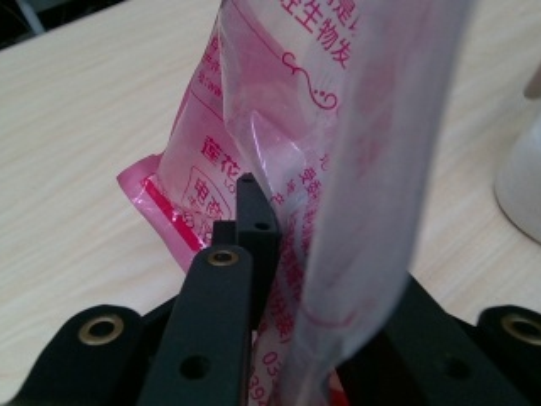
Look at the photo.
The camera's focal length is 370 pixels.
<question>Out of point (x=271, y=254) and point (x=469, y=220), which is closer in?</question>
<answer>point (x=271, y=254)</answer>
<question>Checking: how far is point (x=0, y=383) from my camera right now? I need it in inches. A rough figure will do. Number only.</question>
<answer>7</answer>
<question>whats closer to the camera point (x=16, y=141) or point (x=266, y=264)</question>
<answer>point (x=266, y=264)</answer>
